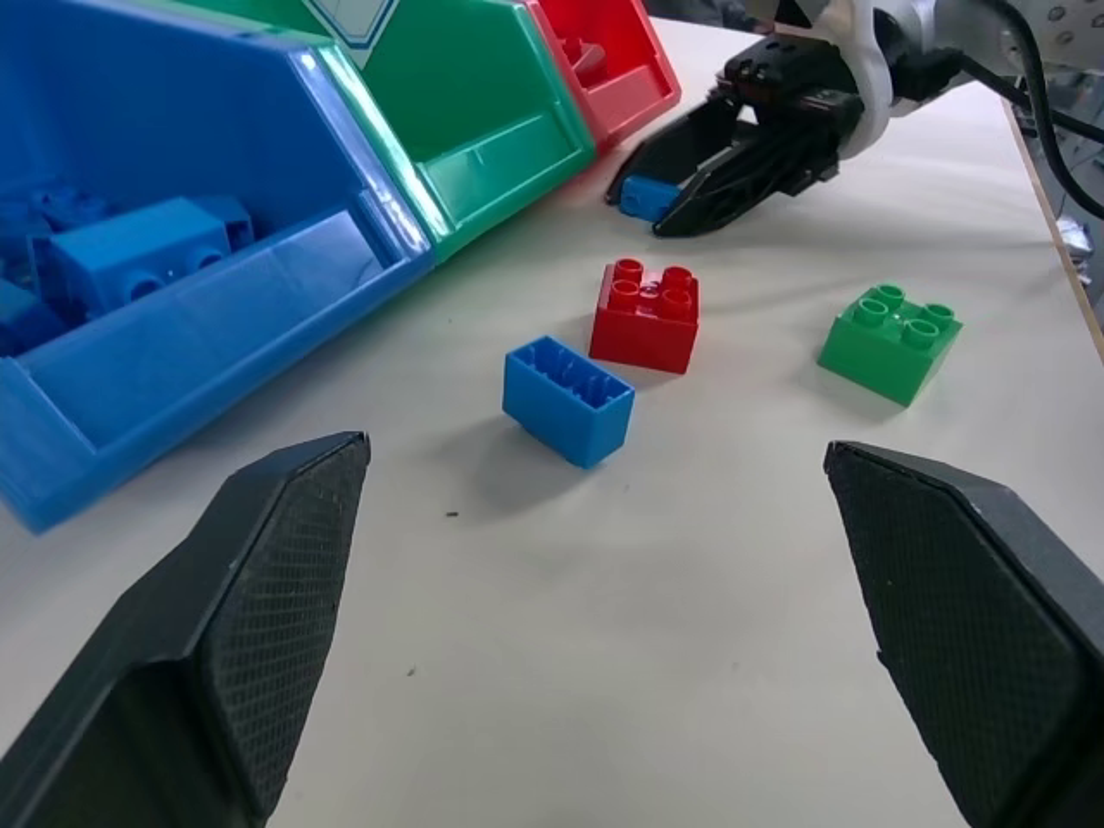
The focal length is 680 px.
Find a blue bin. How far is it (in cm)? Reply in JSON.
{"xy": [94, 397], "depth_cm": 12.0}
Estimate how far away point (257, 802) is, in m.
0.065
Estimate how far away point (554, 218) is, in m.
0.285
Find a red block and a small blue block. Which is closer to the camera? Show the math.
Red block: pixel (646, 318), depth ≈ 20.1 cm
Small blue block: pixel (564, 401), depth ≈ 16.4 cm
Compare the depths: 16.4 < 20.1
Answer: small blue block
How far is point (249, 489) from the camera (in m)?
0.074
